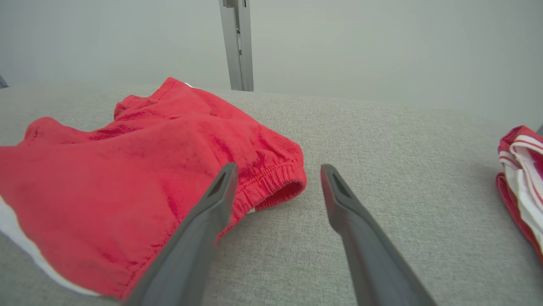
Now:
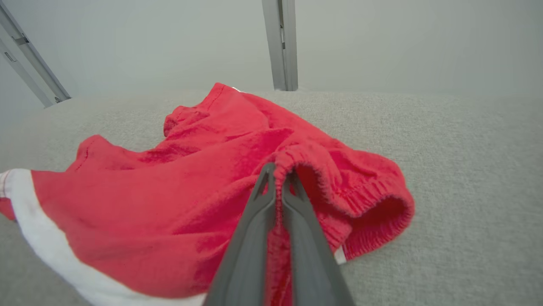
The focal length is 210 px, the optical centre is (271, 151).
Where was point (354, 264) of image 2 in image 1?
[262, 211]
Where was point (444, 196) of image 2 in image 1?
[336, 167]
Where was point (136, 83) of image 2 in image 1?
[88, 76]
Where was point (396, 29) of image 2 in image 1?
[336, 45]
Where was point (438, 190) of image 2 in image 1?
[333, 163]
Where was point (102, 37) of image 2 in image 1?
[52, 25]
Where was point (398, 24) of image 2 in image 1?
[337, 41]
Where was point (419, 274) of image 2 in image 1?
[307, 215]
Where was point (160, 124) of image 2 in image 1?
[111, 111]
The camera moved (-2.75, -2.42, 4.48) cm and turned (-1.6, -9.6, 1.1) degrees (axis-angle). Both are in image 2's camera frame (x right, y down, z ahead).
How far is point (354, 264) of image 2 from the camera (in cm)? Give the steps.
Match in image 1: (262, 211)
Lens distortion: small
Without the rotation = (262, 211) rotated by (1.6, 9.6, -1.1) degrees = (298, 205)
Disparity in y = 205 − 264 = -59 px
Pixels from centre = 205 − 151 = 54 px
Depth = (focal length × move down − pixels from centre × move ahead) / disparity = (210 × (-2.42) − 54 × 4.48) / (-59) = (-508.2 − 241.92) / (-59) = -750.12 / (-59) = 12.7 cm
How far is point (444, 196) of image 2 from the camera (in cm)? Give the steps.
Match in image 1: (336, 167)
Lens distortion: small
Without the rotation = (336, 167) rotated by (1.6, 9.6, -1.1) degrees = (377, 160)
Disparity in x = 377 − 444 = -67 px
Pixels from centre = 377 − 271 = 106 px
Depth = (focal length × move right − pixels from centre × move ahead) / disparity = (210 × (-2.75) − 106 × 4.48) / (-67) = (-577.5 − 474.88) / (-67) = -1052.38 / (-67) = 15.7 cm
